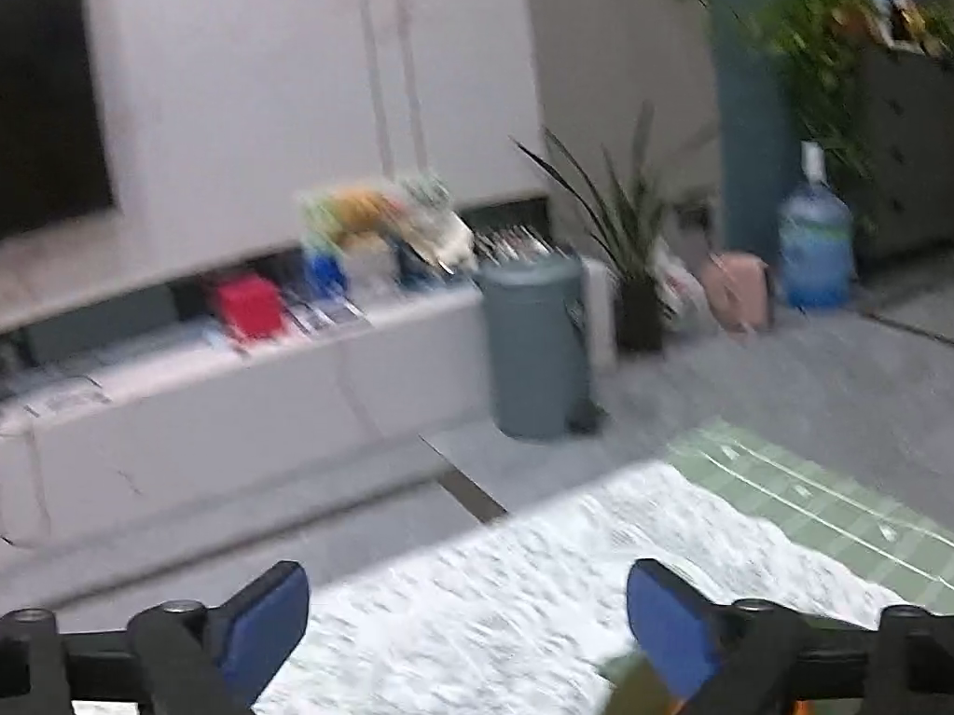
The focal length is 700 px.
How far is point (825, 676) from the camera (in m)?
0.08
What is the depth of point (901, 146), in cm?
231.3
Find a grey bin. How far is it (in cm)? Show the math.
Position in the image: (532, 299)
Opposite edges: (528, 259), (550, 439)
Size in pixels = √((550 − 528)² + (439 − 259)²) = 181 px
True size ≈ 42.6 cm
Depth = focal length × true size ÷ size in pixels = 700 × 42.6 ÷ 181 = 164.8 cm
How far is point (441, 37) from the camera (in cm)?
170.3
